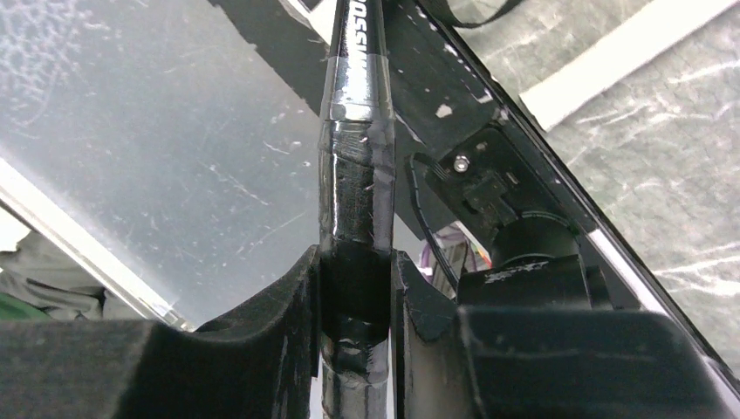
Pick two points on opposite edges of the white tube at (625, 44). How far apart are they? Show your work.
Physical size ≈ 2.6 cm
Edge pixels: (615, 29), (640, 66)
Size in pixels = √((640 − 615)² + (66 − 29)²) = 45 px
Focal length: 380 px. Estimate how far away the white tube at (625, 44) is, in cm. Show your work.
Distance from the camera = focal length × physical size ÷ size in pixels = 380 × 2.6 ÷ 45 = 22.0 cm
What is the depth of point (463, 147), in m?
0.285
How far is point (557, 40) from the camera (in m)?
0.240
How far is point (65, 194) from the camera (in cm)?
47.3
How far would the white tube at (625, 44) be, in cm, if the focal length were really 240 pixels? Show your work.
Distance from the camera = focal length × physical size ÷ size in pixels = 240 × 2.6 ÷ 45 = 13.9 cm
